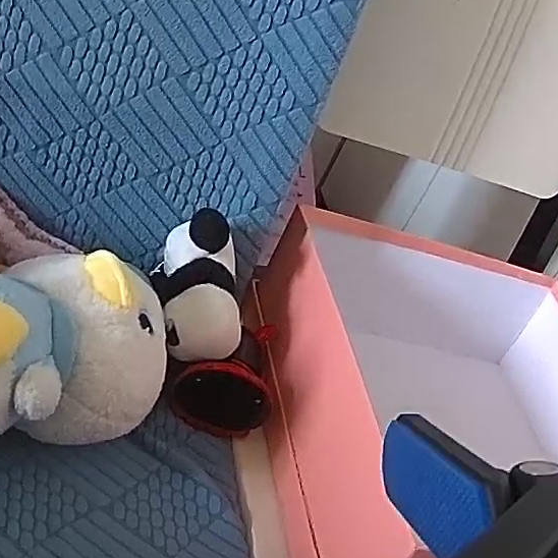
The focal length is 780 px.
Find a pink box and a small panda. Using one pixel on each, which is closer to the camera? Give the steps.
Pink box: pixel (385, 325), depth ≈ 72.0 cm
Small panda: pixel (193, 283), depth ≈ 56.9 cm
Comparison: 56.9 < 72.0
Answer: small panda
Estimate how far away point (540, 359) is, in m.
0.705
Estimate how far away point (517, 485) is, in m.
0.097
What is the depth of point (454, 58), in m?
0.629
